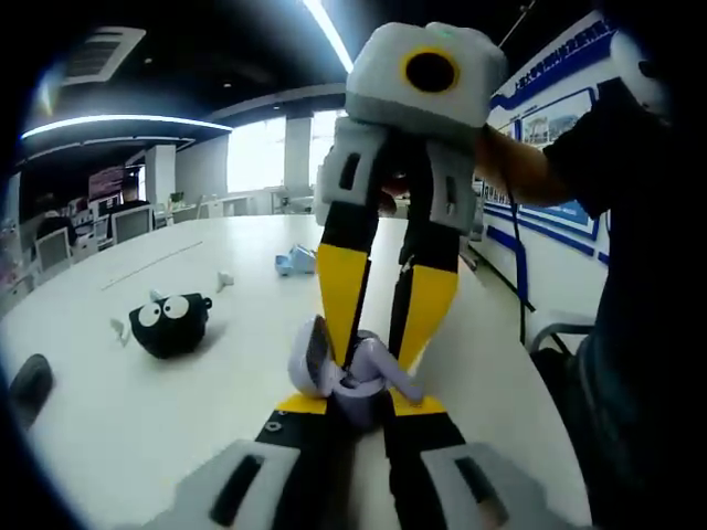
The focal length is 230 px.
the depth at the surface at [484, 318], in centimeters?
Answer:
20.1 centimeters
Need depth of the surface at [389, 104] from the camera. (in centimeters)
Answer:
9.2 centimeters
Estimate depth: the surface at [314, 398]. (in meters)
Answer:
0.082 meters
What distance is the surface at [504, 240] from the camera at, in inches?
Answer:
89.3 inches
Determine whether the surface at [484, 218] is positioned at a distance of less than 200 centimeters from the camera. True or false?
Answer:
false
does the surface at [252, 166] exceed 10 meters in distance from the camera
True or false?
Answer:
false
